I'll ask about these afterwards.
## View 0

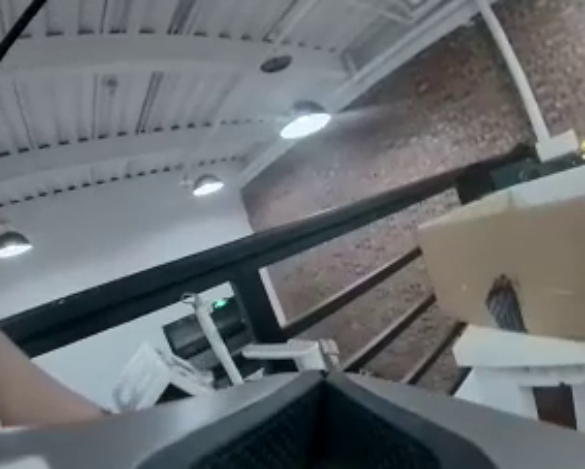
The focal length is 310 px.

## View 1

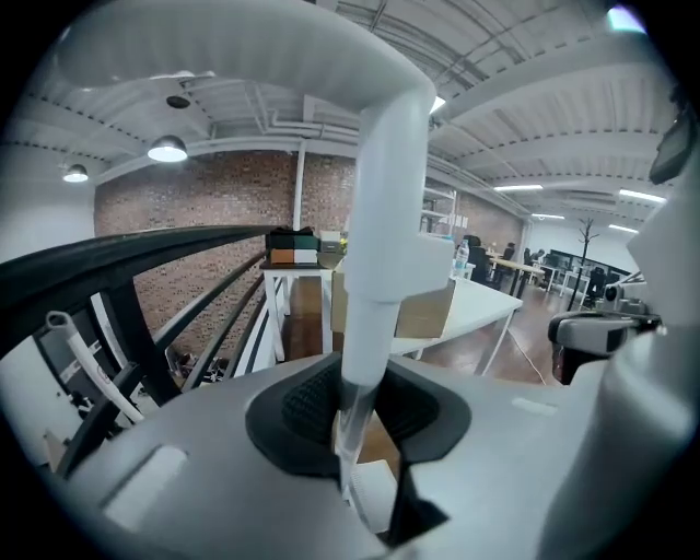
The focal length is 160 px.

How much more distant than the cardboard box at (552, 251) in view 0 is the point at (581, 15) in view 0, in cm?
133cm

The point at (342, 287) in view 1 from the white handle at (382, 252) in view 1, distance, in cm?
26cm

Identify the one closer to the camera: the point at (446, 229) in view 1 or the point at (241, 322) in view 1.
the point at (241, 322) in view 1

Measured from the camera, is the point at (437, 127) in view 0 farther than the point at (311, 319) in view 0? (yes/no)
yes

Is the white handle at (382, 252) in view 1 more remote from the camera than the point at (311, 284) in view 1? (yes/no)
no

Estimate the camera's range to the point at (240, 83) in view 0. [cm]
312cm

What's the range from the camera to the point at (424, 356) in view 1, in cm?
126cm

